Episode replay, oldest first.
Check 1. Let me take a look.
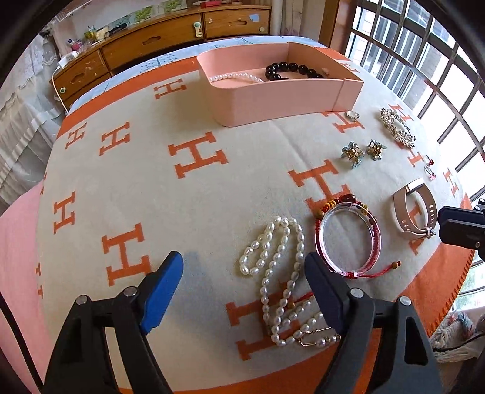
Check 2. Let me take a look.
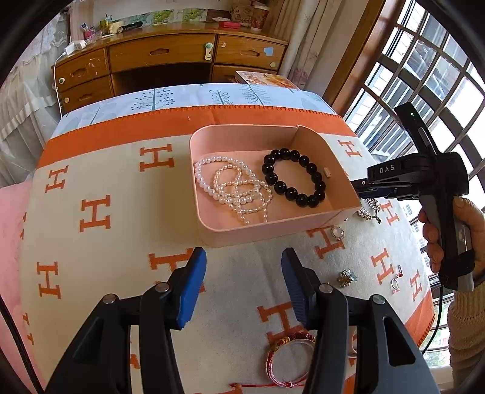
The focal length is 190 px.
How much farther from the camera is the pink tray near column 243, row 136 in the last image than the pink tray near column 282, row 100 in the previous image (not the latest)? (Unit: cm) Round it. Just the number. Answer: 7
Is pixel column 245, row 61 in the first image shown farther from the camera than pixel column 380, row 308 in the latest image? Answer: yep
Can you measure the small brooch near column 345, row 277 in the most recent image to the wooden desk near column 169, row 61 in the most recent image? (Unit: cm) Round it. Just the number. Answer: 96
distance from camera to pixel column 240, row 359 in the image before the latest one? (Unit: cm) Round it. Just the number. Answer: 10
